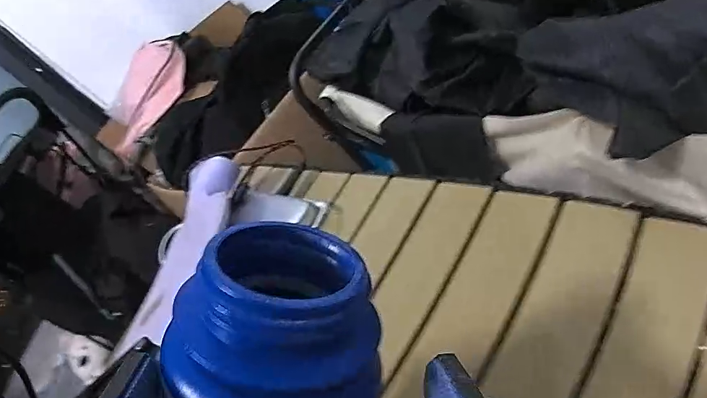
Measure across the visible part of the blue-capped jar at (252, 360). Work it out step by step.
Actual size ≈ 5.5 cm
Edges: (162, 371), (377, 346)
Size in the image = √((377 − 162)² + (371 − 346)²) = 216 px
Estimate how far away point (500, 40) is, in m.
0.338
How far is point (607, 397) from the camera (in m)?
0.168
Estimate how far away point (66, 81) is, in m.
1.512
